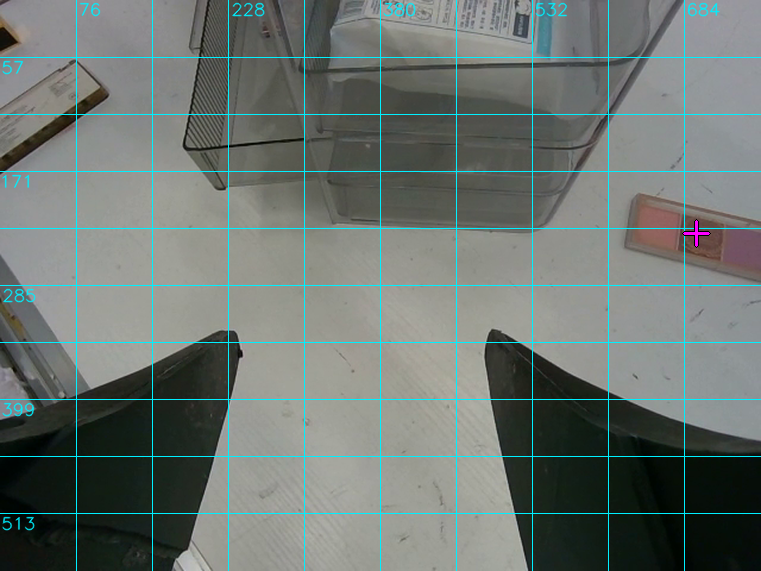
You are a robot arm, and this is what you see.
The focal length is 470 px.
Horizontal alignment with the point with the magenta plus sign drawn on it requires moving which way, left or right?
right
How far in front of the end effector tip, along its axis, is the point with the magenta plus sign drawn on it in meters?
0.180 m
